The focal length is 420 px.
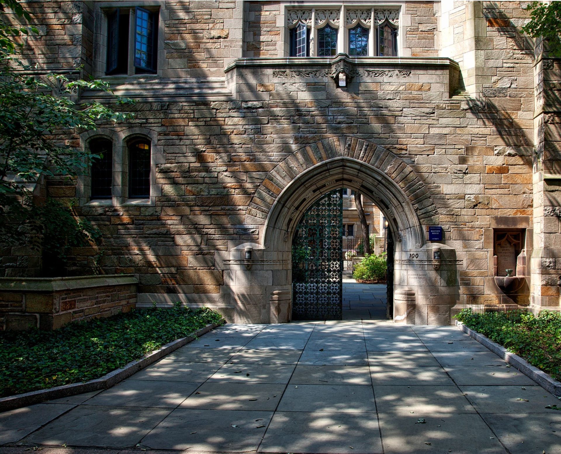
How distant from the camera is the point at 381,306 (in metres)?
11.4

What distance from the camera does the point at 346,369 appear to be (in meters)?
5.42

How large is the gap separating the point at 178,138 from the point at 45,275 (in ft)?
13.1

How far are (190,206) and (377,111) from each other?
438 cm

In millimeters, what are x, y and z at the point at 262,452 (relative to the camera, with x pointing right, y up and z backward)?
(-137, -1756, -3252)

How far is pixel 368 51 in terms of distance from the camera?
943 centimetres

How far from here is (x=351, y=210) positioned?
3084 centimetres

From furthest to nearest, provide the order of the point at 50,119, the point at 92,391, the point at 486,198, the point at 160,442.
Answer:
the point at 486,198 > the point at 50,119 > the point at 92,391 > the point at 160,442

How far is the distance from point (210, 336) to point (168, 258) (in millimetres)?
2254

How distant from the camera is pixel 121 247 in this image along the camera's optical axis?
29.3 ft

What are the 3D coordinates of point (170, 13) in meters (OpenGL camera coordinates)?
(-2.45, 4.76, -9.31)

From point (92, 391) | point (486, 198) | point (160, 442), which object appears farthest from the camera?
point (486, 198)

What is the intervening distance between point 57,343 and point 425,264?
21.7 feet

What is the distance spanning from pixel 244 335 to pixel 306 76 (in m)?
5.40

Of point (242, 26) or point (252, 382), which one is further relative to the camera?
point (242, 26)

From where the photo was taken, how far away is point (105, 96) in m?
9.14

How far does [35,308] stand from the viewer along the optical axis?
256 inches

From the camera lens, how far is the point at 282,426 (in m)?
3.69

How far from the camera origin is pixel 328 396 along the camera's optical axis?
4426 mm

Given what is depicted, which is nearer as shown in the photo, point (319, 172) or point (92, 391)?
point (92, 391)

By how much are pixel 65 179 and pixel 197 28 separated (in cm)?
439

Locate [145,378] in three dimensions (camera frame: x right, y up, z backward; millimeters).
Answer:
(-1629, -1831, -5059)

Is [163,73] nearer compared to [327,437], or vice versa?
[327,437]
